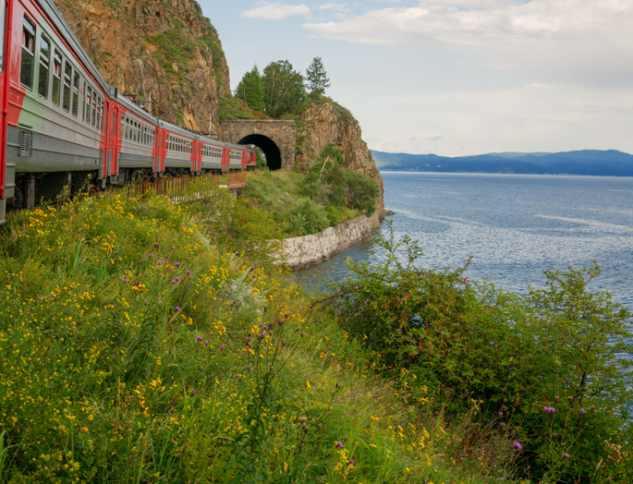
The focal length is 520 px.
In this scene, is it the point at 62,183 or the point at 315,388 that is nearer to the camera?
the point at 315,388

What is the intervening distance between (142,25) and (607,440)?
67.9 m

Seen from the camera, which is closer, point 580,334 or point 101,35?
point 580,334

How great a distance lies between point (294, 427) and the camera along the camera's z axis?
3.98 meters

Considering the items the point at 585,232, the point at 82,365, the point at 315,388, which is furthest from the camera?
the point at 585,232

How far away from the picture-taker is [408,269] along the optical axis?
12.9 metres

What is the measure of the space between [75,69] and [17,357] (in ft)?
26.0

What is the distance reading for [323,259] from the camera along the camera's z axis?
40.6m

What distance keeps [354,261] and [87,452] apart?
416 inches

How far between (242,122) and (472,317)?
223 ft

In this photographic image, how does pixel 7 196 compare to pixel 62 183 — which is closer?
pixel 7 196

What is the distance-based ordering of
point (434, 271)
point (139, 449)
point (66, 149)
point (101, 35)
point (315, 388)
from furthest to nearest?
1. point (101, 35)
2. point (434, 271)
3. point (66, 149)
4. point (315, 388)
5. point (139, 449)

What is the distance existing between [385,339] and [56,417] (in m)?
9.03

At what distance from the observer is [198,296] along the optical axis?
649cm

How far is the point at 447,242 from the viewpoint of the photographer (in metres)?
49.7

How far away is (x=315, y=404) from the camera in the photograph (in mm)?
4517

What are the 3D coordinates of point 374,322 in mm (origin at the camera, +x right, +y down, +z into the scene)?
(1400, 1932, 12509)

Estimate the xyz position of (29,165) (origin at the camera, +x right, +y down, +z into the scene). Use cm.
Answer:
(-381, -102, 681)

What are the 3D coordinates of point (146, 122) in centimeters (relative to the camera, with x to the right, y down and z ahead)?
(-669, -472, 2012)

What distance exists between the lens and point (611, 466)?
854cm

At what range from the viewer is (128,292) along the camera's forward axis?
5569mm

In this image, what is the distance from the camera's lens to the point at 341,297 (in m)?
12.9

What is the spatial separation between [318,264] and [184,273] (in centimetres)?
3232
